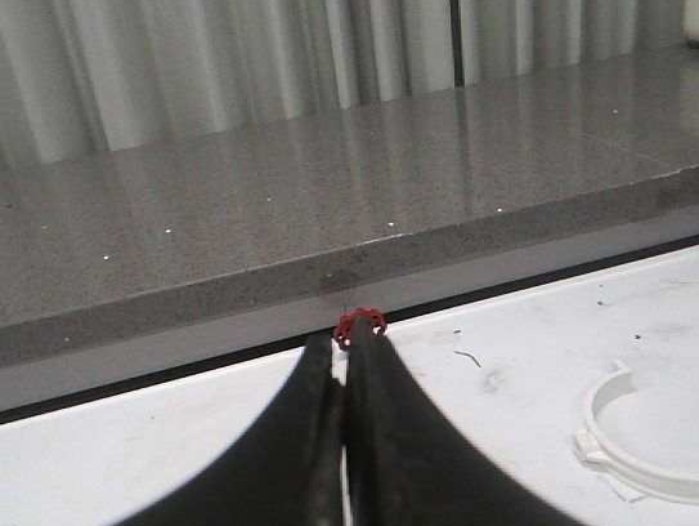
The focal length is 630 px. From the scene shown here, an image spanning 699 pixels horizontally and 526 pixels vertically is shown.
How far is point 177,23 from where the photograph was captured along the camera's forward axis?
3.557 ft

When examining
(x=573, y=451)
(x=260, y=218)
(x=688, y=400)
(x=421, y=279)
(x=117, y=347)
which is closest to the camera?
(x=573, y=451)

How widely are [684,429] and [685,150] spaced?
0.376m

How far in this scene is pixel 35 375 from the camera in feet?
1.933

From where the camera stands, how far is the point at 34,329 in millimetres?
569

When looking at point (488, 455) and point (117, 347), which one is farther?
point (117, 347)

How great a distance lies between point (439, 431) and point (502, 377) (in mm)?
487

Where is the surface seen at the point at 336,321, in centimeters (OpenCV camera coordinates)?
(-1.3, 5.9, 64.4)

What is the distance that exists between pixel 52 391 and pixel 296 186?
361 mm

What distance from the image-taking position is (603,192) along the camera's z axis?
25.40 inches

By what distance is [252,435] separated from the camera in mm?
83

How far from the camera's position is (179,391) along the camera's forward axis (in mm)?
601

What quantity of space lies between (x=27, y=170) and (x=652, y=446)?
1.038 metres

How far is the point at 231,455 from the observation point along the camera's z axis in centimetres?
7.7

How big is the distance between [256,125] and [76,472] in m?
0.778

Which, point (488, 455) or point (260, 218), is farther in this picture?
point (260, 218)

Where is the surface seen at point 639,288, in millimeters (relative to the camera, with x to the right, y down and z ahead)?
(295, 25, 648)

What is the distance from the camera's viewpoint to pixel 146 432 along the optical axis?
0.552m

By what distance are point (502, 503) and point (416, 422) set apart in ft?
0.067

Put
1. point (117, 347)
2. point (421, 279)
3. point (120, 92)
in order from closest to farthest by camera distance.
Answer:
point (117, 347), point (421, 279), point (120, 92)

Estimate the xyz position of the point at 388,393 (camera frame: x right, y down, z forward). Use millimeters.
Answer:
(6, 19, 94)

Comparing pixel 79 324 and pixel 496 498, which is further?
pixel 79 324

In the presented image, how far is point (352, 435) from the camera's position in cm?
10.7
